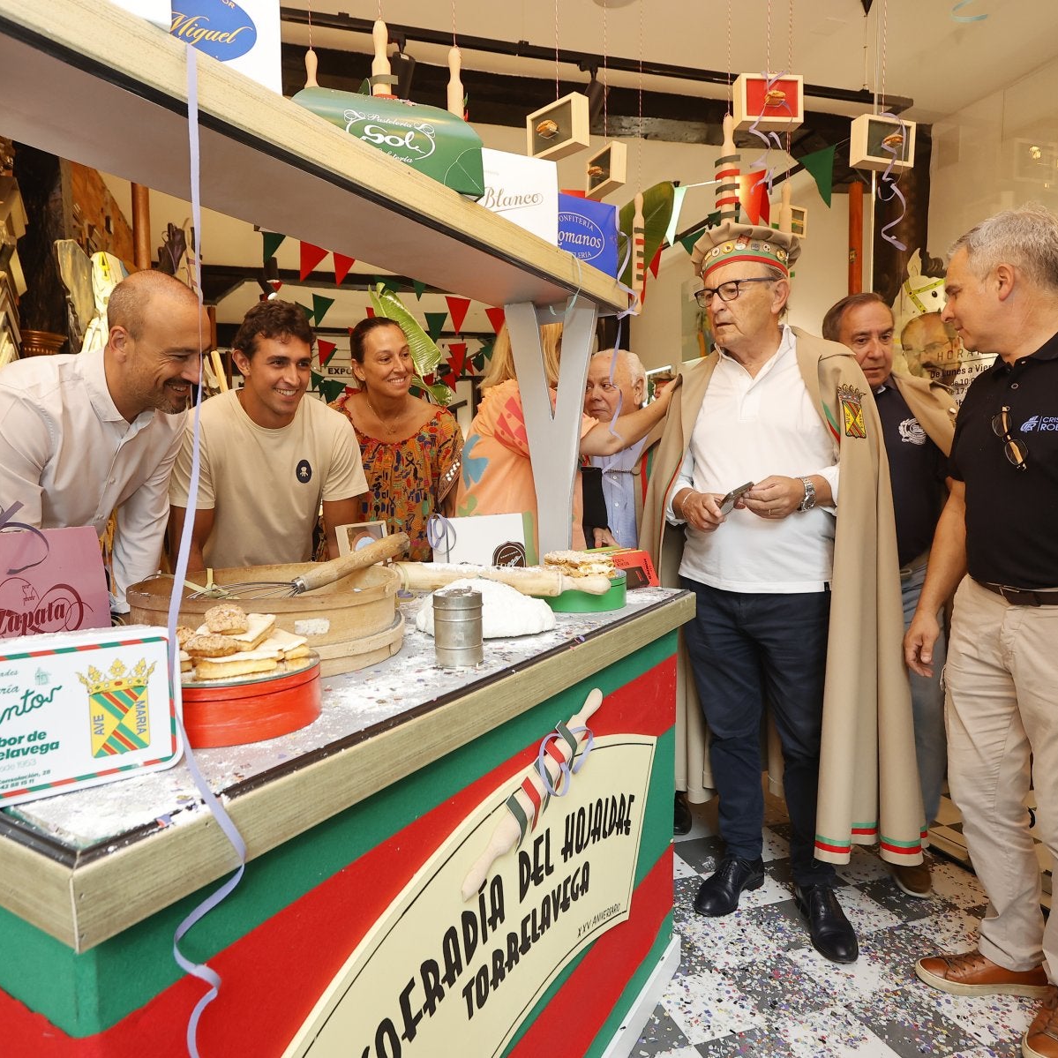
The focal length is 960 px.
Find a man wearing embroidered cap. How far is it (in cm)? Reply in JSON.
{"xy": [787, 589], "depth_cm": 237.5}
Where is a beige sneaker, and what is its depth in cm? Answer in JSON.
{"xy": [980, 978], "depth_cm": 214.3}
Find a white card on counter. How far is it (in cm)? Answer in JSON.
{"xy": [41, 716], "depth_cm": 91.6}
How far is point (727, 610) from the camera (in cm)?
246.8
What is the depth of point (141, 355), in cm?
198.0
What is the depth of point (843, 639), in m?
2.309
